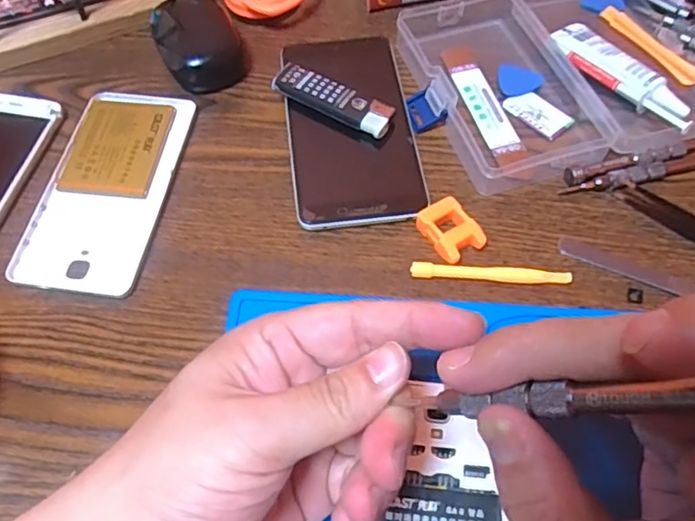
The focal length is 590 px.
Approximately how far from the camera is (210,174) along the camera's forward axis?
0.36 meters

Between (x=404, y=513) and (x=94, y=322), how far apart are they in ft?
0.61

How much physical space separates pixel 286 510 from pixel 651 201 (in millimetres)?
270

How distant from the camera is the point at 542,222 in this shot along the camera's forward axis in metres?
0.34

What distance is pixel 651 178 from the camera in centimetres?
35.0

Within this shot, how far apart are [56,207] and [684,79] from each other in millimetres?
408

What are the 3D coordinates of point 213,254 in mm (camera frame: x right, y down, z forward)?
(-76, -3, 331)

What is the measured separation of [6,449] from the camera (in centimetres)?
27.7

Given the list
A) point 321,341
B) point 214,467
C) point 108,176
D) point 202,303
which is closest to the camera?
point 214,467

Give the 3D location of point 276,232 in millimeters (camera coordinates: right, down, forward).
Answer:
(-41, -16, 337)

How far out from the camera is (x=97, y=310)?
0.31 m

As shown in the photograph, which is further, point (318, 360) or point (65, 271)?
point (65, 271)

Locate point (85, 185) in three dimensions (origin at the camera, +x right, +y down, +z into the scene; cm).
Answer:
(-15.9, -4.5, 35.1)

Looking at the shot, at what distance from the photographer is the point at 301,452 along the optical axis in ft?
0.62

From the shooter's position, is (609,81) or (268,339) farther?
(609,81)

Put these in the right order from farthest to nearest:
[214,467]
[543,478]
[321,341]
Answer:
[321,341], [214,467], [543,478]

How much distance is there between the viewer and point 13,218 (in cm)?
34.2

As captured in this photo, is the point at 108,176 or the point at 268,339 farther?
the point at 108,176

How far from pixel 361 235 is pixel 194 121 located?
0.14 metres

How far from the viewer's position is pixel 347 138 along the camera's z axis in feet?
1.21

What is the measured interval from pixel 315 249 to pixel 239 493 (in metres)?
0.17

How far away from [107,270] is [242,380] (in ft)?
0.52

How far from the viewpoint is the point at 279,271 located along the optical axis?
0.33 metres
